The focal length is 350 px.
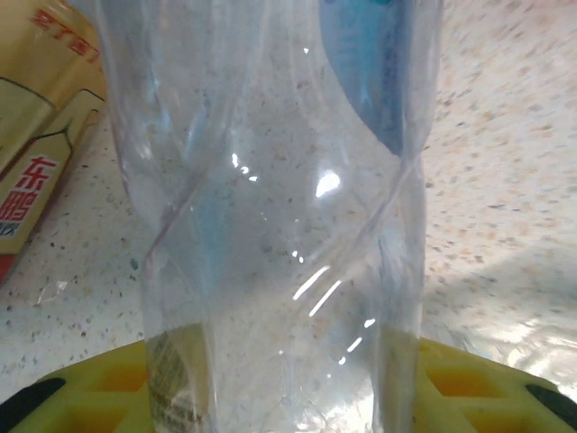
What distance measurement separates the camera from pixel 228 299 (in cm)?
16.4

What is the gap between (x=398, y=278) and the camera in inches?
6.44

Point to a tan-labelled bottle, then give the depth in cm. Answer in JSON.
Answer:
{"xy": [36, 180], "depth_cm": 13.9}

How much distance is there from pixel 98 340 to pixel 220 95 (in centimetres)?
13.1

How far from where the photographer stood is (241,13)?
6.54 inches

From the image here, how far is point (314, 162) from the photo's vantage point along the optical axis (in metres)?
0.165

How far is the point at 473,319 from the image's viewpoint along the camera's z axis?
0.535ft

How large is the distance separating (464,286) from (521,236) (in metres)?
0.036

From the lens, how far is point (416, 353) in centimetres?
7.3

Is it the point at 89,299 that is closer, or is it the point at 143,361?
the point at 143,361

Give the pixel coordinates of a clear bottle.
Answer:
[279,207]

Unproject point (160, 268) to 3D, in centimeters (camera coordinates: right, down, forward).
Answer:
(-6.0, 2.4, 16.4)

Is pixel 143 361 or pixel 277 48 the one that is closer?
pixel 143 361

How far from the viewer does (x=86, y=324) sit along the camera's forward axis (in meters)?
0.167

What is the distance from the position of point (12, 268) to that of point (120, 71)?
0.109m

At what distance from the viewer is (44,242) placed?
16.9 cm

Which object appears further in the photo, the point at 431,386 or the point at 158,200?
the point at 158,200

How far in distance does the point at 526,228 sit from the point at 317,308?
0.105 metres

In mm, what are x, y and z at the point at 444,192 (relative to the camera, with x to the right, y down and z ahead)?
(74, -11, 166)
